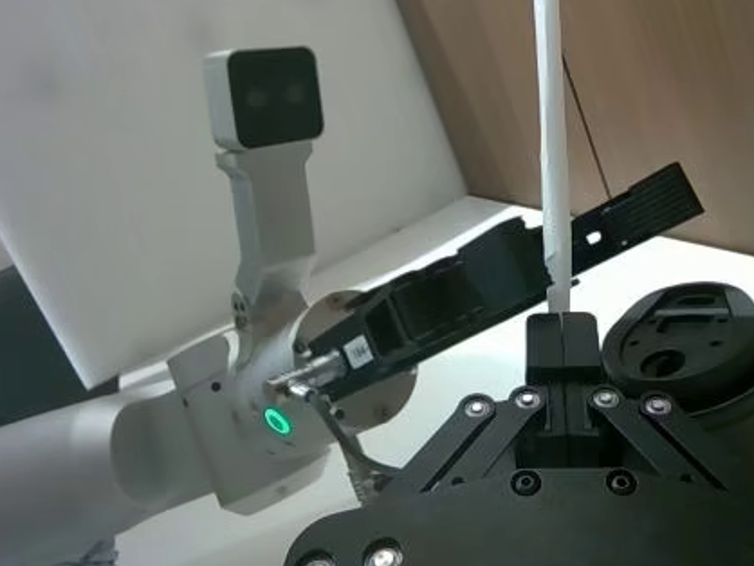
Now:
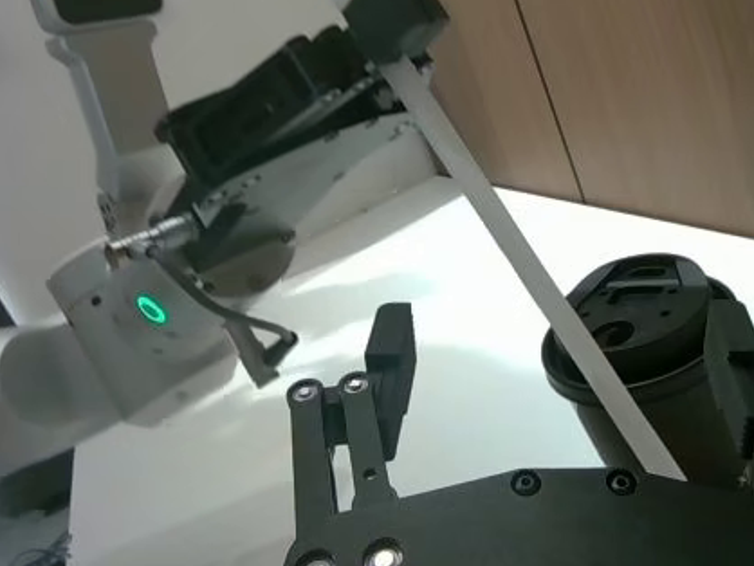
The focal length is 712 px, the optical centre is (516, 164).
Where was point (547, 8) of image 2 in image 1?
[582, 28]
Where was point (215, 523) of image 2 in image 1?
[257, 544]
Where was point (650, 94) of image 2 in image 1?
[687, 114]
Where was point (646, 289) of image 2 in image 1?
[696, 318]
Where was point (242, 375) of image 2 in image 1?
hidden
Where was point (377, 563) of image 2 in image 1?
on the gripper
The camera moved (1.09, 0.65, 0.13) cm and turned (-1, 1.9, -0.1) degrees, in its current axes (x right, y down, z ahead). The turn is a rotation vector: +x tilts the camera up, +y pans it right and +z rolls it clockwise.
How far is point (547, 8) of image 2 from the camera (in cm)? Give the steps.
Match in image 1: (582, 28)
Lens distortion: small
Without the rotation = (582, 28) rotated by (1, -1.9, 0.1) degrees = (559, 16)
Disparity in x = 559 - 547 = 12 px
Pixels from centre = 559 - 516 = 43 px
Depth = (focal length · move right - pixels from centre · move ahead) / disparity = (712 · 1.09 - 43 · 0.13) / 12 = (776.08 - 5.59) / 12 = 770.49 / 12 = 64.2 cm
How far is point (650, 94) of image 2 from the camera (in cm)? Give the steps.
Match in image 1: (687, 114)
Lens distortion: small
Without the rotation = (687, 114) rotated by (1, -1.9, 0.1) degrees = (663, 102)
Disparity in x = 663 - 650 = 13 px
Pixels from centre = 663 - 516 = 147 px
Depth = (focal length · move right - pixels from centre · move ahead) / disparity = (712 · 1.09 - 147 · 0.13) / 13 = (776.08 - 19.11) / 13 = 756.97 / 13 = 58.2 cm
